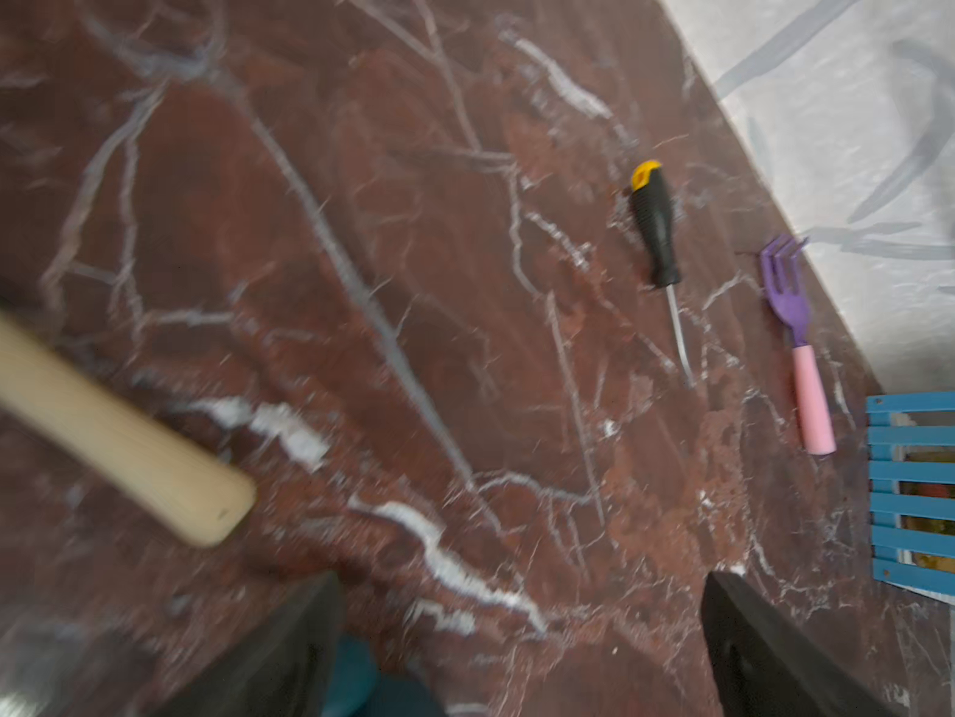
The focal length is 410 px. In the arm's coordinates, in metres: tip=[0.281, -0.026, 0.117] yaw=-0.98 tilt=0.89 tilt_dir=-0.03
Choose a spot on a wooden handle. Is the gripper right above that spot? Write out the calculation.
Wooden handle: at (97, 424)
Where the gripper would land: (378, 530)
Gap right in the picture ≈ -0.091 m
Gap up in the picture ≈ 0.038 m
Picture right, in the arm's axes = (cos(yaw), sin(yaw)) = (cos(-0.98), sin(-0.98)) = (0.557, -0.830)
Picture up, in the arm's axes = (-sin(yaw), cos(yaw)) = (0.830, 0.557)
Move = gap right · picture right + gap up · picture up = -0.091 · (0.557, -0.830) + 0.038 · (0.830, 0.557) = (-0.019, 0.097) m
Goal = tip + move = (0.281, -0.026) + (-0.019, 0.097) = (0.262, 0.071) m
Distance to move = √((-0.019)² + 0.097²) = 0.099 m
Lined up (within 0.02 m)? 0.099 ≥ 0.02, so no
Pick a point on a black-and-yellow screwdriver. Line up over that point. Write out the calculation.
Black-and-yellow screwdriver: at (655, 227)
Where the gripper would land: (378, 530)
Gap right in the picture ≈ 0.182 m
Gap up in the picture ≈ 0.184 m
Picture right, in the arm's axes = (cos(yaw), sin(yaw)) = (cos(-0.98), sin(-0.98)) = (0.557, -0.830)
Picture up, in the arm's axes = (-sin(yaw), cos(yaw)) = (0.830, 0.557)
Move = gap right · picture right + gap up · picture up = 0.182 · (0.557, -0.830) + 0.184 · (0.830, 0.557) = (0.254, -0.049) m
Goal = tip + move = (0.281, -0.026) + (0.254, -0.049) = (0.535, -0.075) m
Distance to move = √(0.254² + (-0.049)²) = 0.259 m
Lined up before moving (within 0.02 m)? 0.259 ≥ 0.02, so no
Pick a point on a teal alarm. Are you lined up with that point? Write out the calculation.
Teal alarm: at (349, 677)
Where the gripper would land: (378, 530)
Gap right in the picture ≈ -0.013 m
Gap up in the picture ≈ -0.044 m
Picture right, in the arm's axes = (cos(yaw), sin(yaw)) = (cos(-0.98), sin(-0.98)) = (0.557, -0.830)
Picture up, in the arm's axes = (-sin(yaw), cos(yaw)) = (0.830, 0.557)
Move = gap right · picture right + gap up · picture up = -0.013 · (0.557, -0.830) + (-0.044) · (0.830, 0.557) = (-0.044, -0.014) m
Goal = tip + move = (0.281, -0.026) + (-0.044, -0.014) = (0.237, -0.040) m
Distance to move = √((-0.044)² + (-0.014)²) = 0.046 m
Lined up (within 0.02 m)? 0.046 ≥ 0.02, so no
